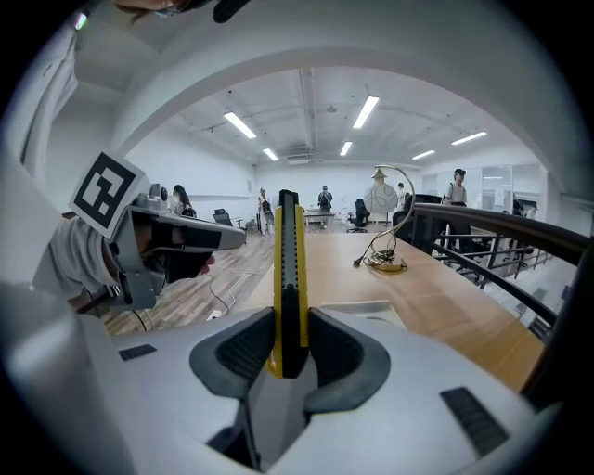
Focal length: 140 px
true distance the spot at pixel (190,201) to the knife at (288,268) ... 3.82 meters
depth to the knife at (288,268) ... 0.11 meters
range to the spot at pixel (222,172) ... 3.76 meters
